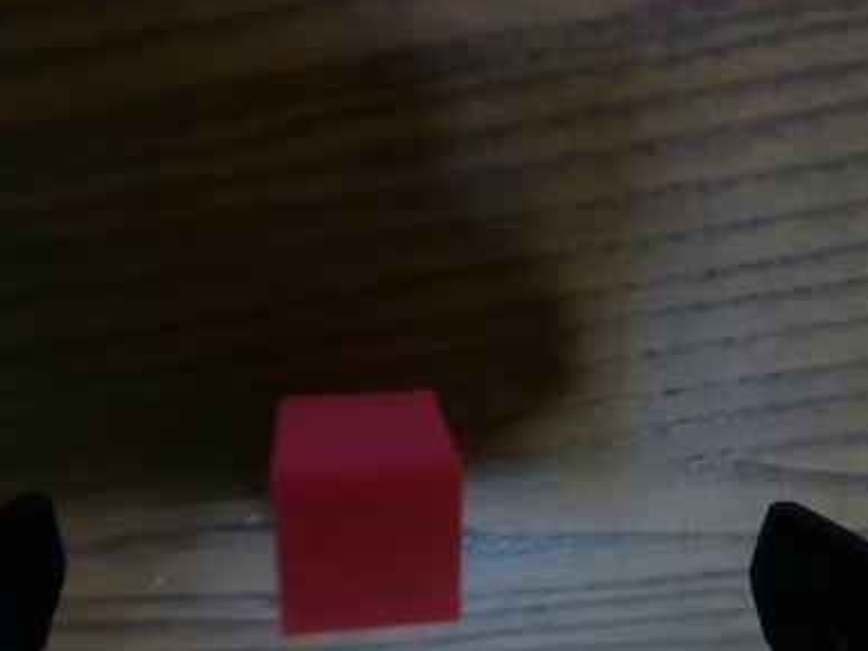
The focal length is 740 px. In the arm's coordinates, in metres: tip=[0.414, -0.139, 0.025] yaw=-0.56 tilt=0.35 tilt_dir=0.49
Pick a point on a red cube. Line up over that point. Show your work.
Red cube: pixel (365, 511)
Going straight down, the gripper lands at: (395, 527)
Error right in the picture ≈ -0.004 m
Error up in the picture ≈ 0.002 m
Picture right, in the arm's axes = (cos(yaw), sin(yaw)) = (cos(-0.56), sin(-0.56)) = (0.847, -0.531)
Picture up, in the arm's axes = (-sin(yaw), cos(yaw)) = (0.531, 0.847)
Move = error right × picture right + error up × picture up = -0.004 × (0.847, -0.531) + 0.002 × (0.531, 0.847) = (-0.002, 0.004) m
Goal = tip + move = (0.414, -0.139) + (-0.002, 0.004) = (0.412, -0.135) m
Distance to move = √((-0.002)² + 0.004²) = 0.004 m
Lined up to begin with (within 0.02 m)? 0.004 < 0.02, so yes
